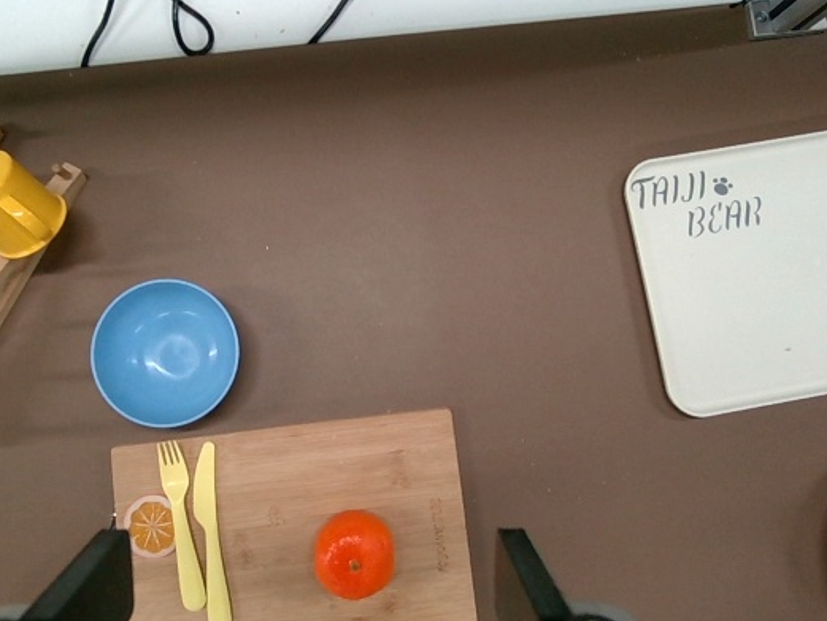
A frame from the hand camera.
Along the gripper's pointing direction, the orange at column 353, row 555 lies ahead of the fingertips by 34.9cm.
